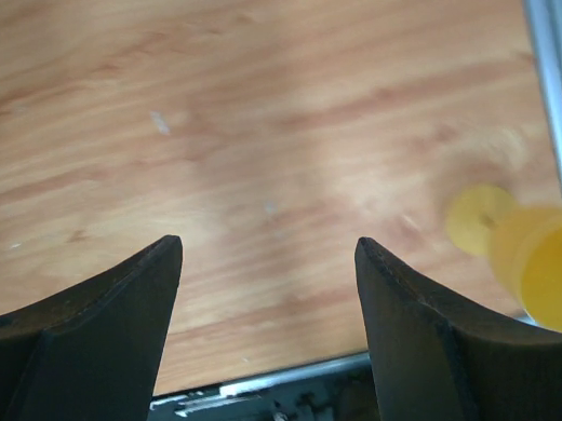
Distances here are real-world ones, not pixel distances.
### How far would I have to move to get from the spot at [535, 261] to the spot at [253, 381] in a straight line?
13 inches.

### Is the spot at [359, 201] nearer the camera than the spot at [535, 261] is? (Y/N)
N.

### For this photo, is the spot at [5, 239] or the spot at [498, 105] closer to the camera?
The spot at [498, 105].

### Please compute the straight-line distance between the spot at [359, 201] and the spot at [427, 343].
14 inches.

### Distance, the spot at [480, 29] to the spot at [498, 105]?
3 inches.

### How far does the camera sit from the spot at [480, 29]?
16 inches.

